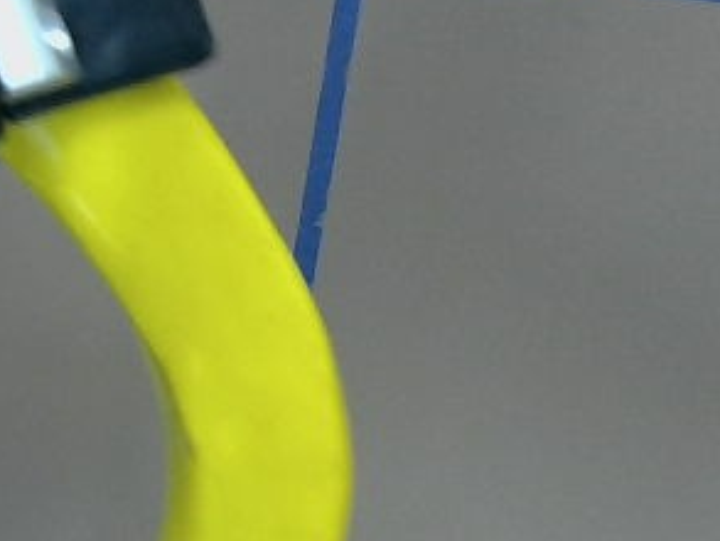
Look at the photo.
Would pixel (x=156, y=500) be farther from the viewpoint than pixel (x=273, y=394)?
Yes.
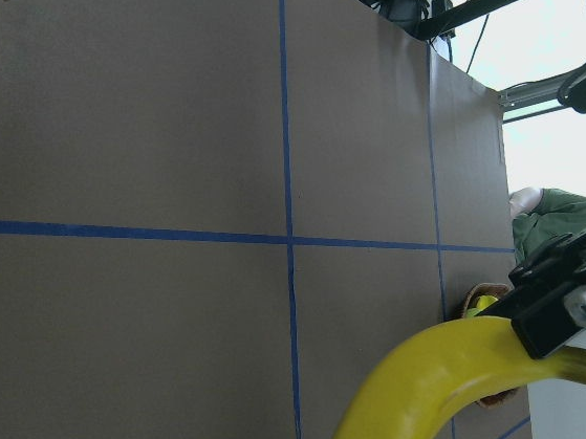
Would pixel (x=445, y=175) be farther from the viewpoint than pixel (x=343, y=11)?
Yes.
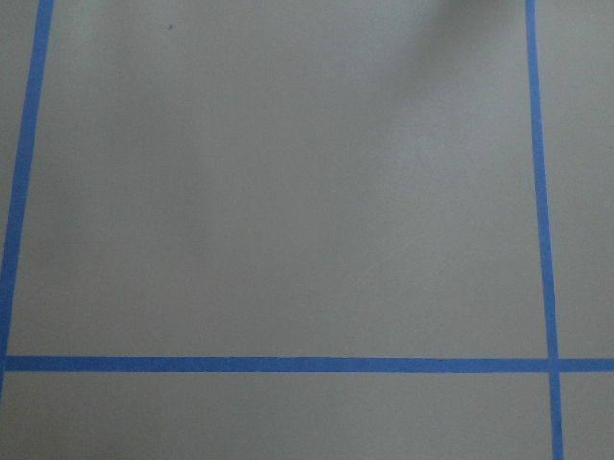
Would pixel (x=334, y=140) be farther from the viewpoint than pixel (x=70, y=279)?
Yes.
